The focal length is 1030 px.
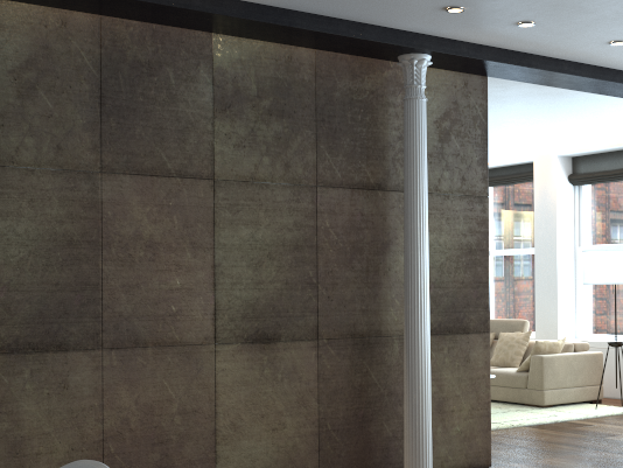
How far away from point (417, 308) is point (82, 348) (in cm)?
222

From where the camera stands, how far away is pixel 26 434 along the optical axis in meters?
5.67

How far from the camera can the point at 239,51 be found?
21.4 ft

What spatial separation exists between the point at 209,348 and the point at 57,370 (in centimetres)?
94

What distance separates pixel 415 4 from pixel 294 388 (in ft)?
8.20

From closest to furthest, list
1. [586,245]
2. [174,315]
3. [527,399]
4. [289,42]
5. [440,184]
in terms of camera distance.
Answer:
1. [174,315]
2. [289,42]
3. [440,184]
4. [527,399]
5. [586,245]

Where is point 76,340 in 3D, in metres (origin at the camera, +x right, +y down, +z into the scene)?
(-1.31, 0.60, 5.85)

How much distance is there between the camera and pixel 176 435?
616 cm

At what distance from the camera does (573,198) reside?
13094 millimetres

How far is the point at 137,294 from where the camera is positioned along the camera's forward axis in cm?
607

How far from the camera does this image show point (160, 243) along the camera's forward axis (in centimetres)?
617

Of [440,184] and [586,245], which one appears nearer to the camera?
[440,184]

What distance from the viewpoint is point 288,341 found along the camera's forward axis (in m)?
6.62

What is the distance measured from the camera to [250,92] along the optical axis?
6555mm

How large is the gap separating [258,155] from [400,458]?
7.56 ft

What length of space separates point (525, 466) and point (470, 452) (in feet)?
1.55

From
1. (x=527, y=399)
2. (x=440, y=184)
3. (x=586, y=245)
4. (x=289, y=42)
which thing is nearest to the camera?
(x=289, y=42)

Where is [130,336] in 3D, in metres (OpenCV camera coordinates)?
(-1.04, 0.60, 6.03)

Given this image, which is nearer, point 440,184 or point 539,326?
point 440,184

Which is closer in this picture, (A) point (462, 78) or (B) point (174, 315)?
(B) point (174, 315)

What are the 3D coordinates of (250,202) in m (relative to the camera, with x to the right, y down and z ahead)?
(-0.38, -0.19, 6.52)

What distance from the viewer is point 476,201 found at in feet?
24.9

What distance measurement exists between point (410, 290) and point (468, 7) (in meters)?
1.88
